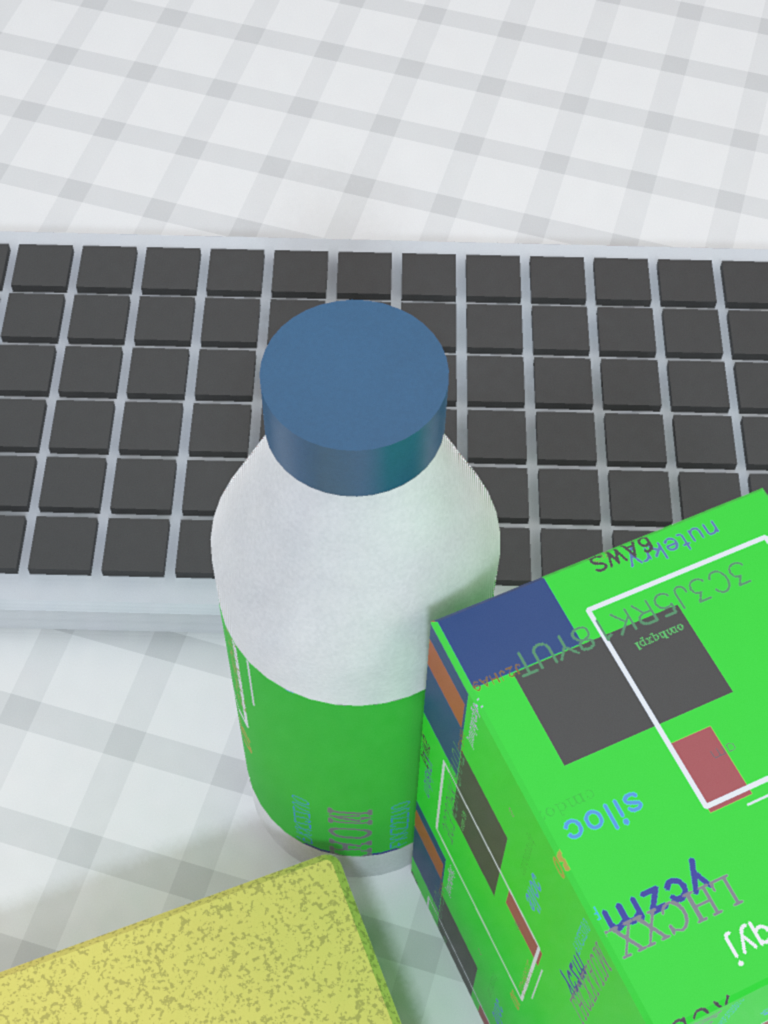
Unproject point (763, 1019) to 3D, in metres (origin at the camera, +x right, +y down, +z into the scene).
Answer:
(0.064, 0.086, 0.254)

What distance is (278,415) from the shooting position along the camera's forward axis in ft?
0.764

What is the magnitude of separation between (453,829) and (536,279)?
197 mm

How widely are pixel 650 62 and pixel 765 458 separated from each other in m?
0.177

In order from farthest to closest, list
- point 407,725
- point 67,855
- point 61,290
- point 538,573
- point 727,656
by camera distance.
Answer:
point 61,290, point 538,573, point 67,855, point 407,725, point 727,656

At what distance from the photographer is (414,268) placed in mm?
443

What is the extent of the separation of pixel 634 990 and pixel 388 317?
111 mm

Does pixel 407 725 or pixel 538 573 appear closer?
pixel 407 725

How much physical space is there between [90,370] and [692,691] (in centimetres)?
23.0

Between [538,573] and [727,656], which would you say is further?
[538,573]

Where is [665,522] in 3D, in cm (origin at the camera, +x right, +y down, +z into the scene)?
(7.5, 0.3, 39.7)

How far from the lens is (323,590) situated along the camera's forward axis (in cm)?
25.7

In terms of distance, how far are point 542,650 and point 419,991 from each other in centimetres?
13.3

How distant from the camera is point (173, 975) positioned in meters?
0.319

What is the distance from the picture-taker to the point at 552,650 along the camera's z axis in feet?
0.820

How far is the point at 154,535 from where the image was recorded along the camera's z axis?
1.288ft

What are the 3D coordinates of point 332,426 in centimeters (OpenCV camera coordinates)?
(-0.8, -1.3, 23.2)

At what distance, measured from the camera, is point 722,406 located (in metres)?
0.417

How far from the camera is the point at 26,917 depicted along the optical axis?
35.6 centimetres

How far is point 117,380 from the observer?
0.420 meters

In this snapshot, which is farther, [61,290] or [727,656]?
[61,290]

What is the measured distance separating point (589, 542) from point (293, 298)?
0.383 ft

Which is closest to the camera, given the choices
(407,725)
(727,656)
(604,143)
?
(727,656)
